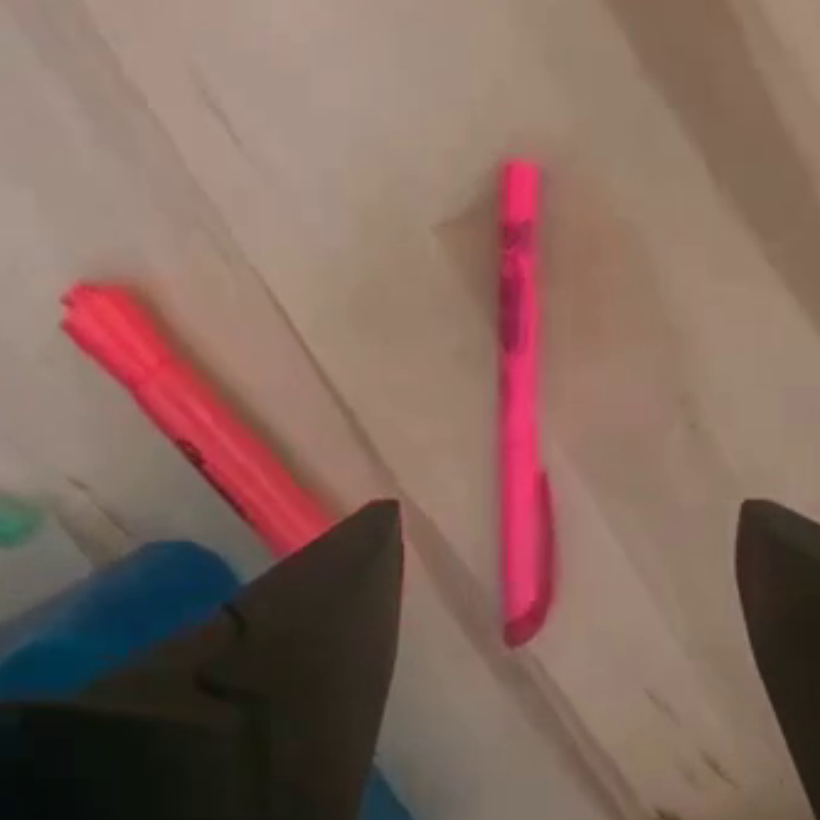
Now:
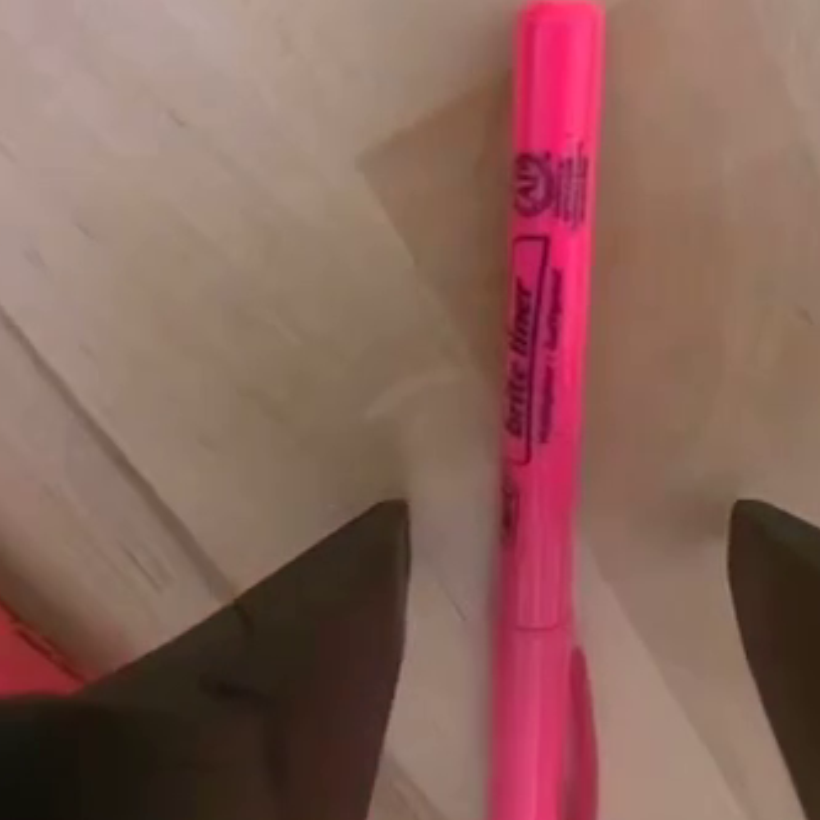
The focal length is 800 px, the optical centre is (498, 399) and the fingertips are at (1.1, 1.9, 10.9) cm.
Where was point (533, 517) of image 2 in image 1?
[517, 388]
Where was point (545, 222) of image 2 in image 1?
[514, 252]
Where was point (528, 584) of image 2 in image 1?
[515, 422]
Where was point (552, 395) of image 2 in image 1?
[522, 331]
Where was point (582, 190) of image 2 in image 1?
[530, 237]
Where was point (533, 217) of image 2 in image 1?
[509, 250]
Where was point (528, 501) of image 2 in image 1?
[514, 380]
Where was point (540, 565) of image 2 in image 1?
[522, 411]
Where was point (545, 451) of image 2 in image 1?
[521, 358]
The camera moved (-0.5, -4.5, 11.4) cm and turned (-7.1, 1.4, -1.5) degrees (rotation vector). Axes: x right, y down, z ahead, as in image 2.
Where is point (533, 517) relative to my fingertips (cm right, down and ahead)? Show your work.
Same point in image 1: (517, 388)
Lens distortion: small
Corrected for the turn = (517, 388) rotated by (7.1, -1.4, 1.5) degrees = (499, 288)
Parallax in y = 288 - 517 = -229 px
Pixels from centre = 288 - 399 = -111 px
Depth = (focal length * move down - pixels from centre * move ahead) / parallax = (800 * (-4.5) - (-111) * 11.4) / (-229) = (-3600 - (-1265.4)) / (-229) = -2334.6 / (-229) = 10.2 cm
Right of the camera = (x - centre x) * depth / focal length = (533 - 498) * 10.2 / 800 = 0.4 cm
Down from the camera = (y - centre y) * depth / focal length = (517 - 399) * 10.2 / 800 = 1.5 cm
From the fingertips = (right, down, depth) - fingertips = (0.4, 1.5, 10.2) - (1.1, 1.9, 10.9) = (-0.7, -0.4, -0.7) cm
Is that point where the fingertips would close? yes
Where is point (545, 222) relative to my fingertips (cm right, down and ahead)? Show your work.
Same point in image 1: (514, 252)
Lens distortion: small
Corrected for the turn = (514, 252) rotated by (7.1, -1.4, 1.5) degrees = (500, 147)
Parallax in y = 147 - 222 = -75 px
Pixels from centre = 147 - 399 = -252 px
Depth = (focal length * move down - pixels from centre * move ahead) / parallax = (800 * (-4.5) - (-252) * 11.4) / (-75) = (-3600 - (-2872.8)) / (-75) = -727.2 / (-75) = 9.7 cm
Right of the camera = (x - centre x) * depth / focal length = (545 - 498) * 9.7 / 800 = 0.6 cm
Down from the camera = (y - centre y) * depth / focal length = (222 - 399) * 9.7 / 800 = -2.1 cm
From the fingertips = (right, down, depth) - fingertips = (0.6, -2.1, 9.7) - (1.1, 1.9, 10.9) = (-0.5, -4.0, -1.2) cm
Is that point where the fingertips would close? no
